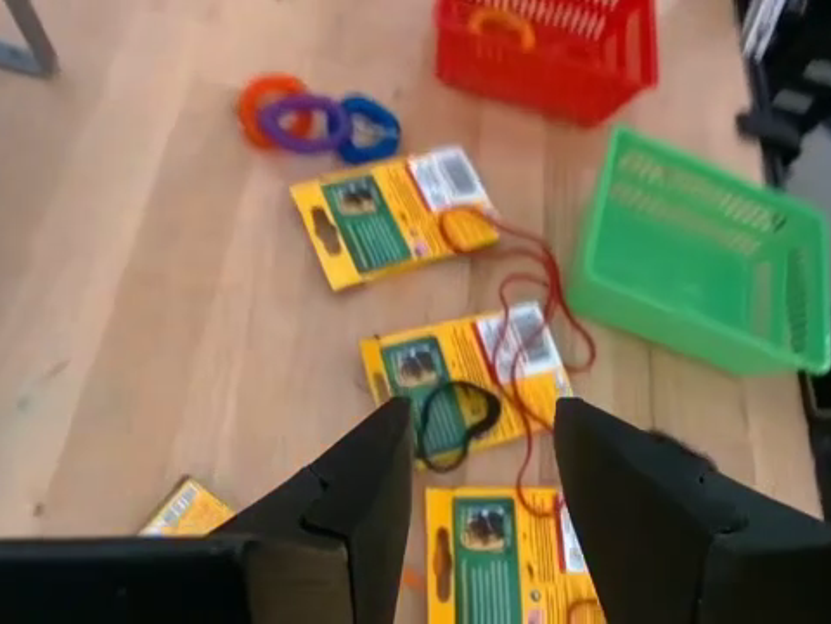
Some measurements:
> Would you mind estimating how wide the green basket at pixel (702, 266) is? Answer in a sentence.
Side to side, the width of the green basket at pixel (702, 266) is about 0.151 m.
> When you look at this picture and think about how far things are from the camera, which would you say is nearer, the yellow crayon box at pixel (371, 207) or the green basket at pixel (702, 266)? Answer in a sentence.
Comparing the yellow crayon box at pixel (371, 207) with the green basket at pixel (702, 266), the nearer to the camera is the yellow crayon box.
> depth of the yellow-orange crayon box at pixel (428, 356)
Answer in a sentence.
The yellow-orange crayon box at pixel (428, 356) appears at a camera distance of 0.302 m.
